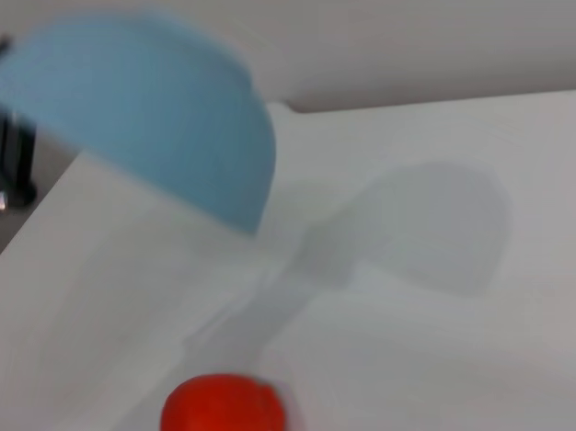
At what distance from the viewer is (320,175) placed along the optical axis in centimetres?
50.0

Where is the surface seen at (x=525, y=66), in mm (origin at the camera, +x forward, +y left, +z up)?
(454, -193, 121)

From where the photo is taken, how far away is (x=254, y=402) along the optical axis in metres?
0.343

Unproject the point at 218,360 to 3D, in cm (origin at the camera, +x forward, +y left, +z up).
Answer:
(42.2, 5.2, -11.0)

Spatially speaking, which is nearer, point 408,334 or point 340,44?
point 408,334

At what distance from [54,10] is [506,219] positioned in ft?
1.900

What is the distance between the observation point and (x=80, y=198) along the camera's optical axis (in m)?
0.741

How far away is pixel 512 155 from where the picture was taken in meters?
0.400

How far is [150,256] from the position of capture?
562 millimetres

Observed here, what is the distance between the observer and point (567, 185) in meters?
0.362

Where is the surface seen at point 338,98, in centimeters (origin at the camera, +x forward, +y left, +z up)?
(58.3, -5.3, 12.2)

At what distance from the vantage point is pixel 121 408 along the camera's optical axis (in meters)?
0.448

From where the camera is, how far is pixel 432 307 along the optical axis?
1.166 ft

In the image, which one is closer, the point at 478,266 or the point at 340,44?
the point at 478,266

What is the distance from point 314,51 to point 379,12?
89 millimetres

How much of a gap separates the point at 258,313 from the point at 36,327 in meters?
0.296

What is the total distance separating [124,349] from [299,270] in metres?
0.178

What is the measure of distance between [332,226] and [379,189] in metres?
0.048

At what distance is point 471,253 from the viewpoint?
0.366 metres

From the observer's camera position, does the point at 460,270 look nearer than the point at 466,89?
Yes

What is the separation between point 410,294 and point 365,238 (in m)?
0.067
